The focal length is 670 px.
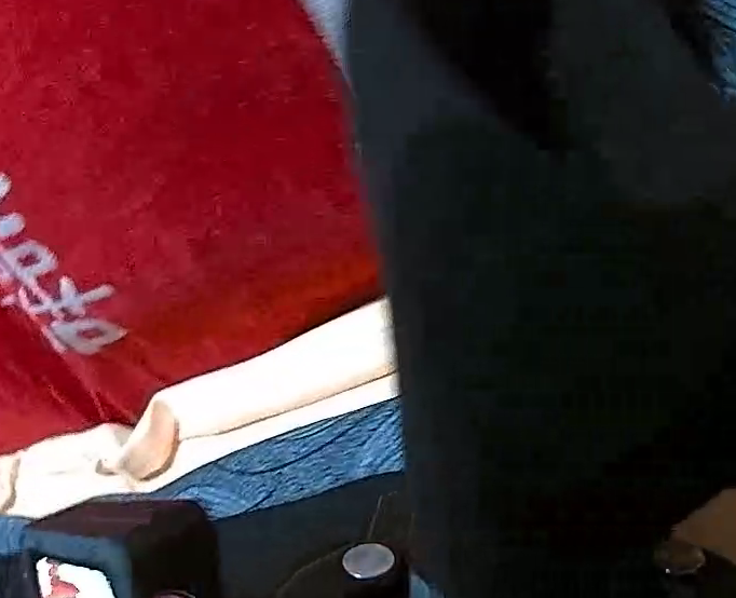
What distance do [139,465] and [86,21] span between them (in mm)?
307

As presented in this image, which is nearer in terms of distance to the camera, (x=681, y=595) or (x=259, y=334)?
(x=681, y=595)

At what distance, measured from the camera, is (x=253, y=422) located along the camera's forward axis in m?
0.390

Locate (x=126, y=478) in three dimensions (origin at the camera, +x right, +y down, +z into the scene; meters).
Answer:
(-0.182, 0.130, 0.455)

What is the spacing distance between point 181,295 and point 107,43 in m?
0.139

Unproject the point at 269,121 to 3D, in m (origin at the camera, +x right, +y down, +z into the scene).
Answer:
(-0.040, -0.068, 0.251)

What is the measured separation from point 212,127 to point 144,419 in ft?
0.843

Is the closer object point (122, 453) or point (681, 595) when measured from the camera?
point (681, 595)

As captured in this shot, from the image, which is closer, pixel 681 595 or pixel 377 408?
pixel 681 595

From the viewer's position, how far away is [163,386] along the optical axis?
1.426ft

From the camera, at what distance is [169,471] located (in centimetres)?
43.6

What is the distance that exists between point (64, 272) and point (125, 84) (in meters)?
0.141

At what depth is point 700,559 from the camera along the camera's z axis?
0.076m

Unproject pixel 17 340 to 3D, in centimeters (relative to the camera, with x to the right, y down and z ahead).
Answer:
(-26.4, 3.3, 44.6)

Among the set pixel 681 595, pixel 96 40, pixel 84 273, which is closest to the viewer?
pixel 681 595

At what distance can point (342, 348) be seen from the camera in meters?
0.340

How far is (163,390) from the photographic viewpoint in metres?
0.435

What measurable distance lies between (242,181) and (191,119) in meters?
0.035

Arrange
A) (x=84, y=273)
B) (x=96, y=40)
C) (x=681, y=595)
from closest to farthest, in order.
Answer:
(x=681, y=595)
(x=96, y=40)
(x=84, y=273)

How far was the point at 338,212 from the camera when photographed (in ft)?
0.913

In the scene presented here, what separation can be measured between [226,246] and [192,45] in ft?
0.328

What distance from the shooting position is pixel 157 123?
0.266 metres

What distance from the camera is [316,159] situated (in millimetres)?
259
